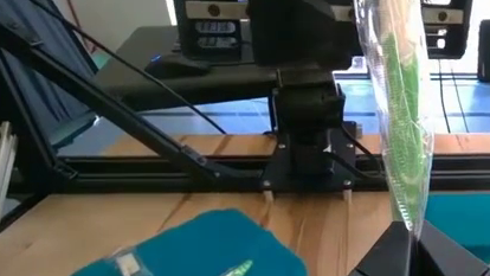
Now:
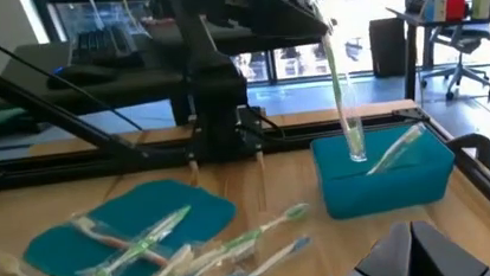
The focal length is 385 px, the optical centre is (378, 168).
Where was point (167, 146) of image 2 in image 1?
[243, 164]
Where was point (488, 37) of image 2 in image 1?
out of view
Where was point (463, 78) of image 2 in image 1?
out of view
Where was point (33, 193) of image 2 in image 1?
[96, 204]
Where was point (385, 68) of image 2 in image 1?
out of view
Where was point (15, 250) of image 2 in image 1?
out of view
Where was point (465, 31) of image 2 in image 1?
out of view
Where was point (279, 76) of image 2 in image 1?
hidden
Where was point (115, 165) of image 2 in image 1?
[184, 181]
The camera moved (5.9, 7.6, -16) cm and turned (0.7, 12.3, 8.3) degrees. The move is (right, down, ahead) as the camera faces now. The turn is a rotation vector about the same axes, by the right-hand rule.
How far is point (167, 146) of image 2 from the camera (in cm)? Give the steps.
Same point in image 1: (243, 164)
Lens distortion: small
Without the rotation = (243, 164) rotated by (-0.7, -12.3, -8.3) degrees = (143, 197)
Shift in y = 197 - 146 = 51 px
Pixels from centre = 197 - 168 = 29 px
Depth = (focal length × move down - pixels from centre × move ahead) / shift = (385 × 7.6 - 29 × (-16)) / 51 = (2926 - (-464)) / 51 = 3390 / 51 = 66.5 cm
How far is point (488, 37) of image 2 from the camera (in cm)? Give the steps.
Same point in image 1: out of view, so can't triangulate
Depth ≈ 329.4 cm
